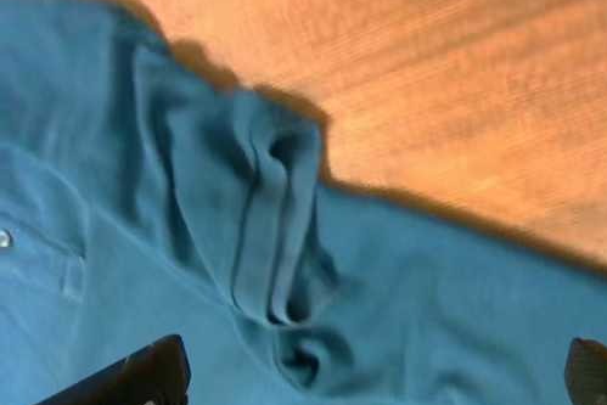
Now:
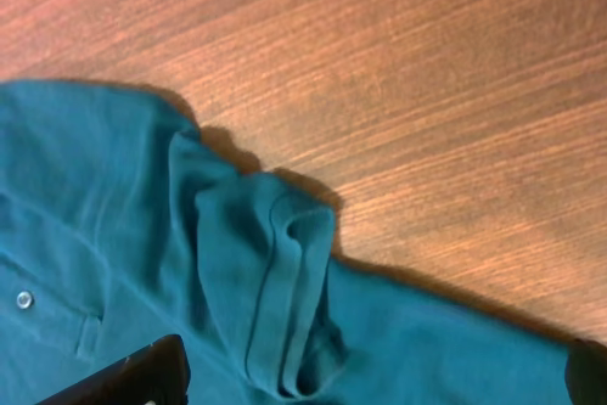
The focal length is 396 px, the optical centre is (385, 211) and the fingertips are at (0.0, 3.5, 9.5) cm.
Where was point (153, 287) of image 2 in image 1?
[130, 216]
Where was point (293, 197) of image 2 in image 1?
[275, 114]
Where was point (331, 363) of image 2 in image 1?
[323, 290]
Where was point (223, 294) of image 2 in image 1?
[204, 220]
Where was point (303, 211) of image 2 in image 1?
[286, 128]
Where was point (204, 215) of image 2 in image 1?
[179, 137]
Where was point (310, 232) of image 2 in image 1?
[295, 152]
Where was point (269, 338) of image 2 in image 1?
[256, 266]
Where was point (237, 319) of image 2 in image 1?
[221, 246]
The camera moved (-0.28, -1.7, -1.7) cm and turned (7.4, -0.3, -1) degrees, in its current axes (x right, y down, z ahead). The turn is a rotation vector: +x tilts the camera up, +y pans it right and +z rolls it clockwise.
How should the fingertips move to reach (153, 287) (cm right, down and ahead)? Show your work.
Match in image 1: (130, 216)
Lens distortion: small
Corrected for the turn = (130, 216) rotated by (-7.4, 0.3, 1) degrees = (130, 263)
Disparity in y = 263 - 287 = -24 px
Pixels from centre = 263 - 211 = 52 px
Depth = (focal length * move down - pixels from centre * move ahead) / disparity = (396 * (-1.7) - 52 * (-1.7)) / (-24) = (-673.2 - (-88.4)) / (-24) = -584.8 / (-24) = 24.4 cm
Right of the camera = (x - centre x) * depth / focal length = (153 - 385) * 24.4 / 396 = -14.3 cm
Down from the camera = (y - centre y) * depth / focal length = (287 - 211) * 24.4 / 396 = 4.7 cm
Offset = (right, down, depth) - fingertips = (-14.3, 4.7, 24.4) - (0.0, 3.5, 9.5) = (-14.3, 1.2, 14.9) cm
Between the fingers? no
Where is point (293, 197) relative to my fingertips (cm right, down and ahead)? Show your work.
Match in image 1: (275, 114)
Lens distortion: small
Corrected for the turn = (275, 114) rotated by (-7.4, 0.3, 1) degrees = (281, 165)
Disparity in y = 165 - 197 = -32 px
Pixels from centre = 165 - 211 = -46 px
Depth = (focal length * move down - pixels from centre * move ahead) / disparity = (396 * (-1.7) - (-46) * (-1.7)) / (-32) = (-673.2 - 78.2) / (-32) = -751.4 / (-32) = 23.5 cm
Right of the camera = (x - centre x) * depth / focal length = (293 - 385) * 23.5 / 396 = -5.5 cm
Down from the camera = (y - centre y) * depth / focal length = (197 - 211) * 23.5 / 396 = -0.8 cm
Offset = (right, down, depth) - fingertips = (-5.5, -0.8, 23.5) - (0.0, 3.5, 9.5) = (-5.5, -4.3, 14.0) cm
Between the fingers? no
